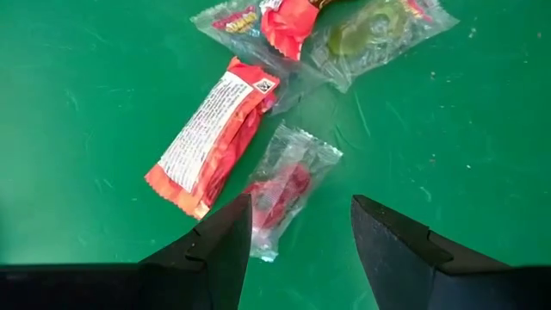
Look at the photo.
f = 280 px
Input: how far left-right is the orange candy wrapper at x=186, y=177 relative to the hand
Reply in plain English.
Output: Estimate: 60 millimetres left.
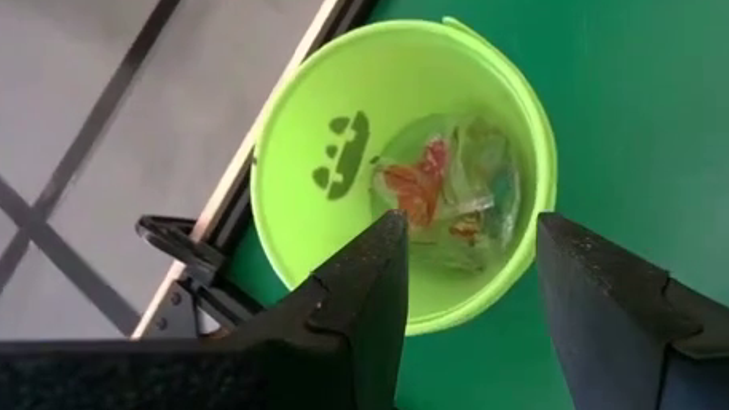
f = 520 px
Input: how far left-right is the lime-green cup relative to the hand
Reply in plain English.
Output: Estimate: 27 millimetres left.
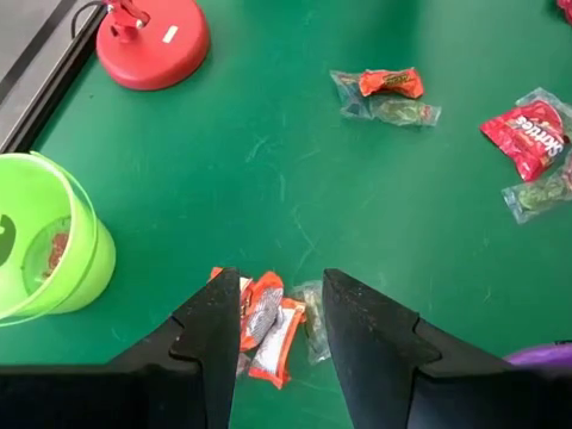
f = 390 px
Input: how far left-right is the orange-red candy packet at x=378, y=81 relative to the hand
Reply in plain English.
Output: Estimate: 136 millimetres right.
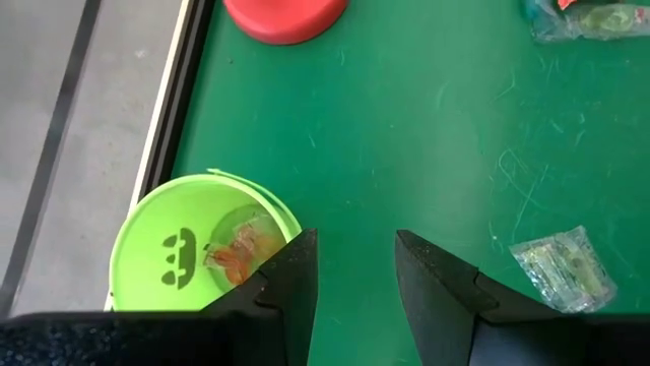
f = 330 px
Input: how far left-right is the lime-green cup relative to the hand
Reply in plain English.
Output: Estimate: 159 millimetres left.
